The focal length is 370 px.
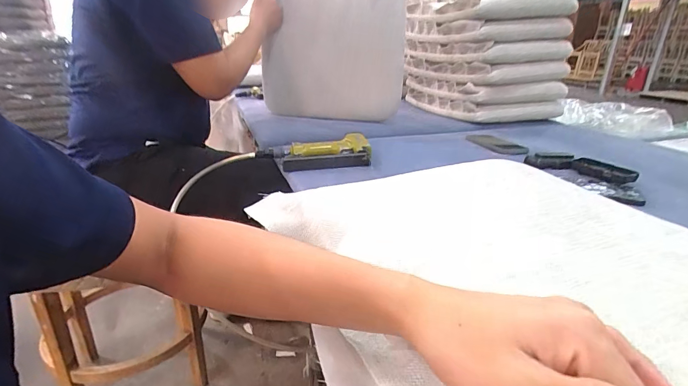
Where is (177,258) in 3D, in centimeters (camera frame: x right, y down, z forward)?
(-14.7, 5.7, 32.8)

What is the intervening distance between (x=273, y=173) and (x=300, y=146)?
3.32 inches

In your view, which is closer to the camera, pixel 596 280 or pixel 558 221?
pixel 596 280

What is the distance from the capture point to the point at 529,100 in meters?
1.17

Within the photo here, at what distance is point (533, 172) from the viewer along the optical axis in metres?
0.55

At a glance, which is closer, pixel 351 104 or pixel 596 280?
pixel 596 280

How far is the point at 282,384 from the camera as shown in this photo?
117.2 cm

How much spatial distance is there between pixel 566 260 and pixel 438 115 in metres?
0.98

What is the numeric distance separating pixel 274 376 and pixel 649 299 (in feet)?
3.72

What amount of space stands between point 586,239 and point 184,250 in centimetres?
39.1

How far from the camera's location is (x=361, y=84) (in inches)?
45.96

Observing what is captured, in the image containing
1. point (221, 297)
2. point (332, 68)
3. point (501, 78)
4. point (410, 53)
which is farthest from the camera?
point (410, 53)

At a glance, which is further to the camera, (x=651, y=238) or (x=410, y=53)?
(x=410, y=53)

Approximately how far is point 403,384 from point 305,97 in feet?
3.95

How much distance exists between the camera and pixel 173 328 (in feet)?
4.82

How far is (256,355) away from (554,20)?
1.44m

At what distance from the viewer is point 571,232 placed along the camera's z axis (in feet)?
1.30

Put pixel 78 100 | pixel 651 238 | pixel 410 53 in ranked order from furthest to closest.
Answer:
pixel 410 53 → pixel 78 100 → pixel 651 238

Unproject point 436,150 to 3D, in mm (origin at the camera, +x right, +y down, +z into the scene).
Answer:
(260, -120, 1048)

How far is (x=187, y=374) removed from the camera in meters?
1.18

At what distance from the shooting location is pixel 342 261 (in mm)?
273

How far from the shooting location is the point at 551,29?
1.14 meters

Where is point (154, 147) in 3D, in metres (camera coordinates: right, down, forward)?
(-0.445, -0.106, 0.878)
